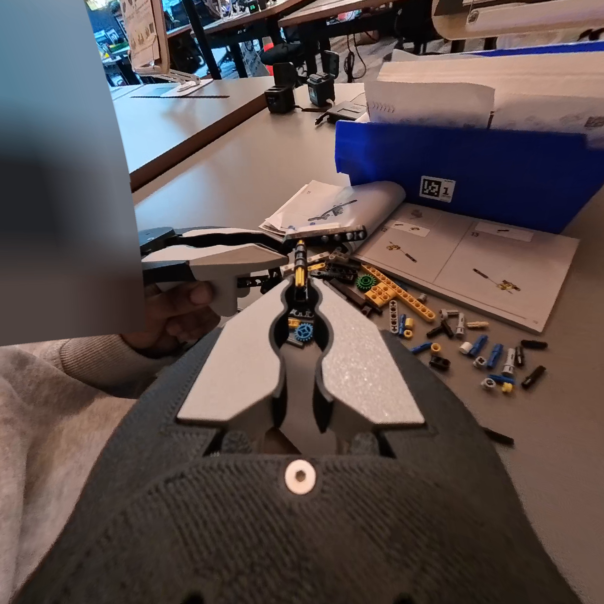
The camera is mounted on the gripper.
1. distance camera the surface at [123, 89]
1.553 meters
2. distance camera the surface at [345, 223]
0.313 meters
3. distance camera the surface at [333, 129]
0.558 meters
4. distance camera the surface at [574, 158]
0.212 meters
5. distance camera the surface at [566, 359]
0.201 meters
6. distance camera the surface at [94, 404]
0.219 meters
